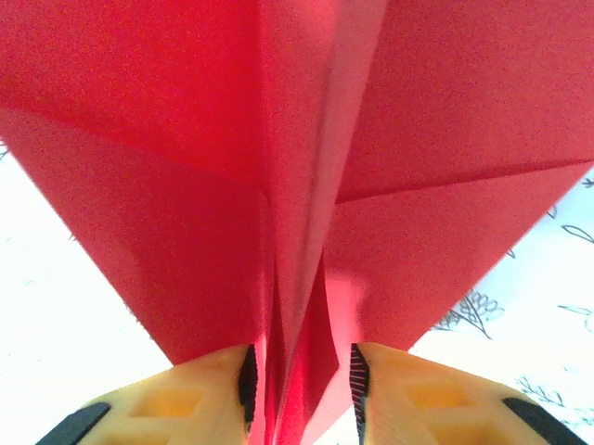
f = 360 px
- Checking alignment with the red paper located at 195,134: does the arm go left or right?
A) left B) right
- A
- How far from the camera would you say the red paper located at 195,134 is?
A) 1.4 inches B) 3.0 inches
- B
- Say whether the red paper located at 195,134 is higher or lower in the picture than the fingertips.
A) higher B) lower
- A
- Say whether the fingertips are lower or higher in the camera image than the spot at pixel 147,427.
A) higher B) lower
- A
